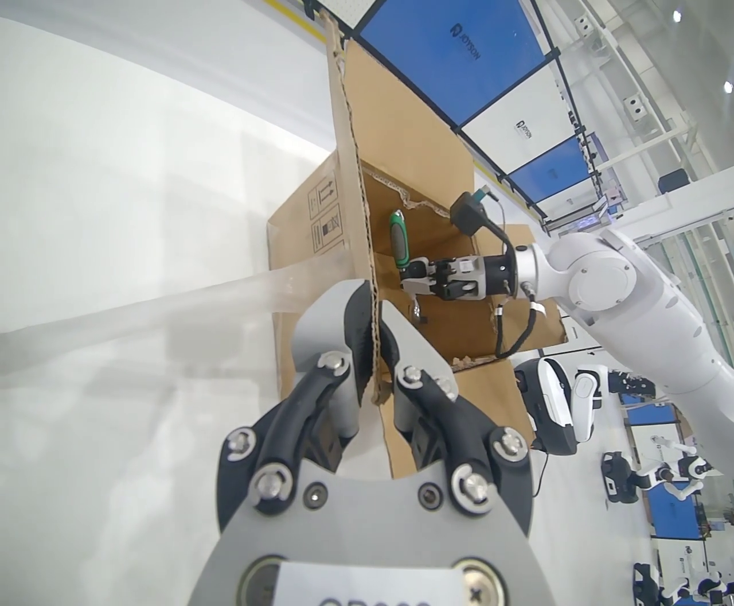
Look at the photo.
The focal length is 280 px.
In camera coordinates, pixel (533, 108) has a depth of 272.7 centimetres.
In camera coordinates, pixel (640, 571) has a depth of 358.1 centimetres.
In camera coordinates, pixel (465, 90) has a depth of 244.4 centimetres.
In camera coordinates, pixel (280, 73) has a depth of 141.6 centimetres.
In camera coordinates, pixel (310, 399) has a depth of 8.1 centimetres.
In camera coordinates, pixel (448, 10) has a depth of 178.1 centimetres.
